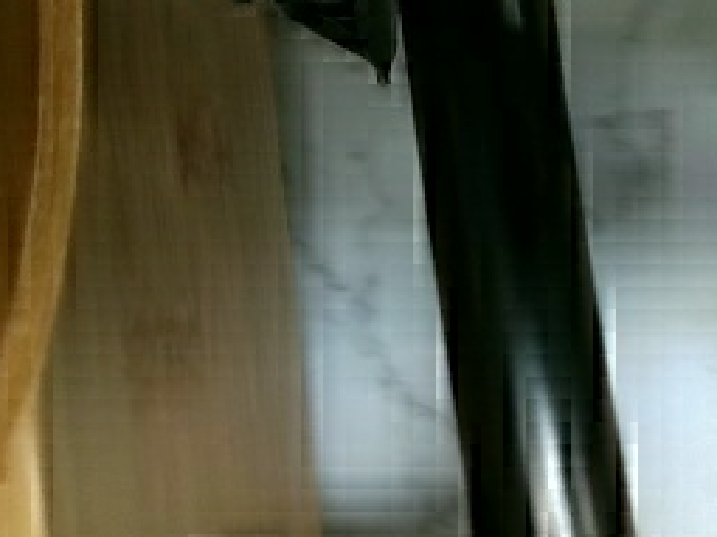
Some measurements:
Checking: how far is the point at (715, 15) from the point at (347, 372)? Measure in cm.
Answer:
It comes to 11.9 cm.
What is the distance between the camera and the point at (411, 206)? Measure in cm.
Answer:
Roughly 20.7 cm.
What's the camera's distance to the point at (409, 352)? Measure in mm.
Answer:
Roughly 205 mm.
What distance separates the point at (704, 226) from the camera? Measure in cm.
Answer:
Maybe 19.0 cm.
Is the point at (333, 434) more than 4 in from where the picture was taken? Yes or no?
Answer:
Yes.
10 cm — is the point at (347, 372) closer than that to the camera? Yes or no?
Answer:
No.
